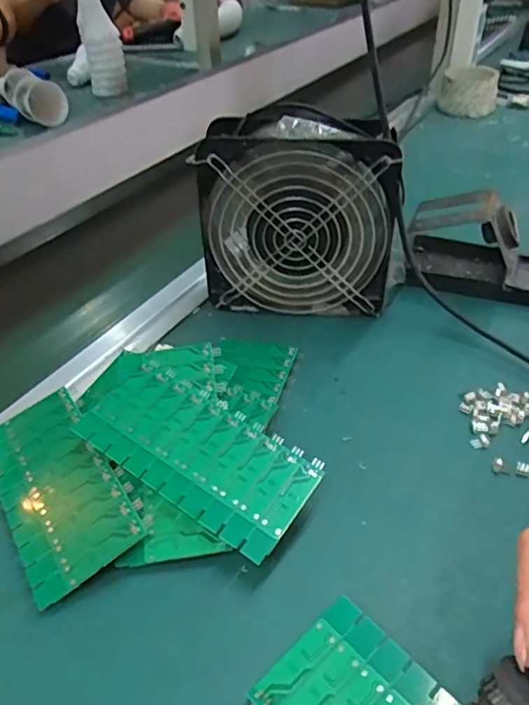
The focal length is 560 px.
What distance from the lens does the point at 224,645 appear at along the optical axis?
0.888 ft

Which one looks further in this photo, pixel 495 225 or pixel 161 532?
pixel 495 225

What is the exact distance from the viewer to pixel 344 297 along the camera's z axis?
467 millimetres

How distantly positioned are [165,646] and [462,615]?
144mm

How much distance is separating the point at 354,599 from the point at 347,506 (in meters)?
0.055

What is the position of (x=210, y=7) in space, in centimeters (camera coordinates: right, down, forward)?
(-11.0, -71.0, 115.4)

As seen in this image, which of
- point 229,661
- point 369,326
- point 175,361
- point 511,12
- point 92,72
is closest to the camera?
point 229,661

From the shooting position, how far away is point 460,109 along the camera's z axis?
3.087ft

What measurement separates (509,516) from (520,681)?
140 mm

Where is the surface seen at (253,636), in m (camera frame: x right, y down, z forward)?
(-0.005, 0.139, 0.274)

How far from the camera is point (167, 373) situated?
0.363 meters

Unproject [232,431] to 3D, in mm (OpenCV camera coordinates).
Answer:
(-19, 47, 331)

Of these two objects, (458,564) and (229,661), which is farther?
(458,564)

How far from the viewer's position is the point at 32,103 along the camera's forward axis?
0.944 metres

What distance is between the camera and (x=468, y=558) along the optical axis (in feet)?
0.986

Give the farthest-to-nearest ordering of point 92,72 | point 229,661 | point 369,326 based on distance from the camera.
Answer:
point 92,72, point 369,326, point 229,661

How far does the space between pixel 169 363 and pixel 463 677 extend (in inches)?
9.38

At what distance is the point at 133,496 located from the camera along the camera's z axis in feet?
1.038

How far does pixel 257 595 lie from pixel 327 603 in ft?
0.117

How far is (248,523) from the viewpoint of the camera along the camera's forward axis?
29.6cm

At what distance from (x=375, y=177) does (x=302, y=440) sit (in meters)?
0.195

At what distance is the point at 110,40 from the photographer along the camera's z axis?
103.6 centimetres

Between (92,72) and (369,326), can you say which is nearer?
(369,326)
